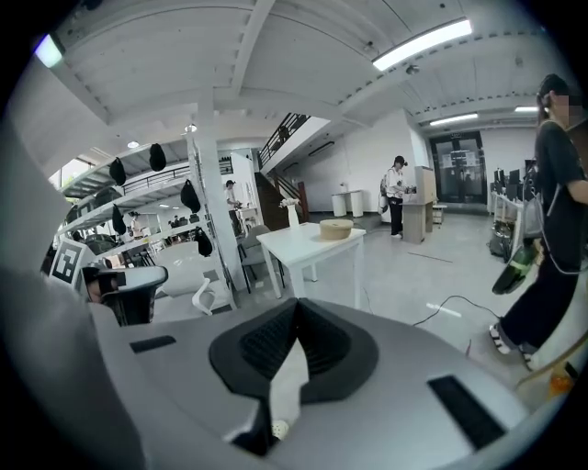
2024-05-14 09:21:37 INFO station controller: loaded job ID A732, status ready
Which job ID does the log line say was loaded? The log line says job ID A732 was loaded.
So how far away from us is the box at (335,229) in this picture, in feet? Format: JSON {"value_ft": 2.5}
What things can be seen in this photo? White table, round tan object, people, chairs, staircase, hanging black items, ceiling lights
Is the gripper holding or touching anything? A pale, whitish object seems to be between its jaws, but it's unclear what it is
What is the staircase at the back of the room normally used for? It is used for walking up and down between floors.
